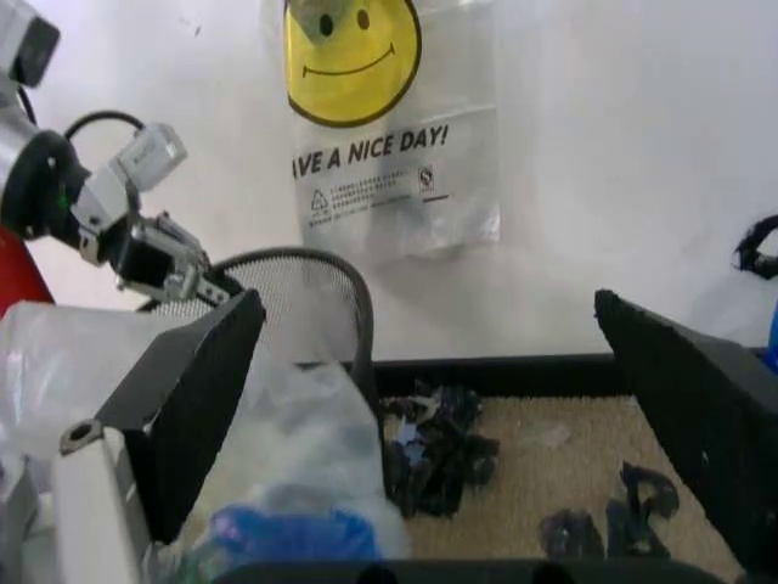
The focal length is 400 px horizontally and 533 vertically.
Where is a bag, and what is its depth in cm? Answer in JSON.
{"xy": [390, 78], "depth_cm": 42.5}
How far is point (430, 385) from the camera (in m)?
0.603
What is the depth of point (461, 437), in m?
0.529
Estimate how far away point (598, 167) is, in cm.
43.6
